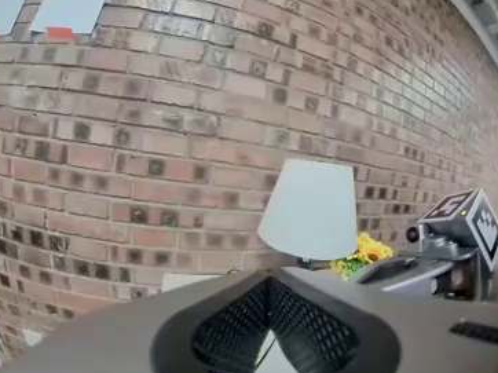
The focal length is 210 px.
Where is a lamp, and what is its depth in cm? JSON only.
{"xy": [308, 211], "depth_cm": 35.6}
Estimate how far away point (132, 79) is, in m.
0.432
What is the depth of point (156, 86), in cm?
45.2
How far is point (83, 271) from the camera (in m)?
0.416
